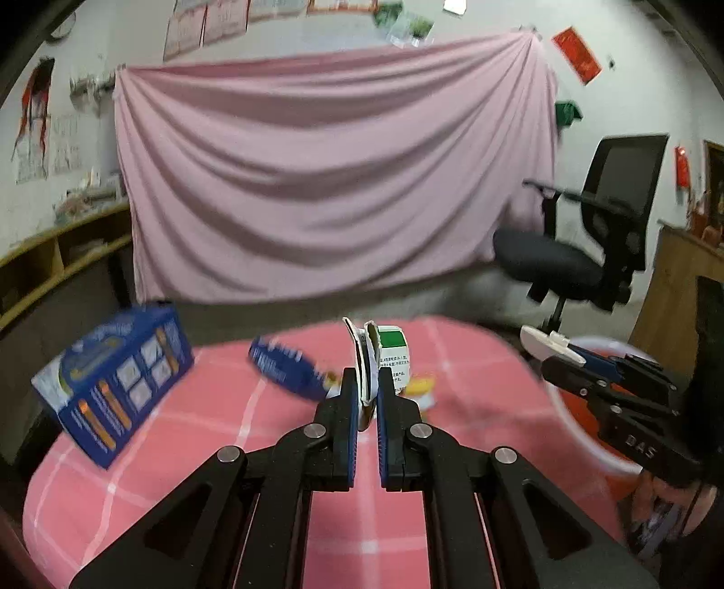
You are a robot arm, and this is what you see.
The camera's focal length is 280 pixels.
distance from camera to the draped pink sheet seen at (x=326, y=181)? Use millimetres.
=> 894
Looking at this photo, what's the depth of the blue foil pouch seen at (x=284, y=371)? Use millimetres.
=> 273
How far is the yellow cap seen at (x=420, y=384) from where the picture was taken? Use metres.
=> 0.262
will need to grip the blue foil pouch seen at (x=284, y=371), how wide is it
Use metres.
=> 0.044
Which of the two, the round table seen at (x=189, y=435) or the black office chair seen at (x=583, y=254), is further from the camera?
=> black office chair
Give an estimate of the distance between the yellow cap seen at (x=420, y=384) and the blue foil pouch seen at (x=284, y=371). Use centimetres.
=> 13.8
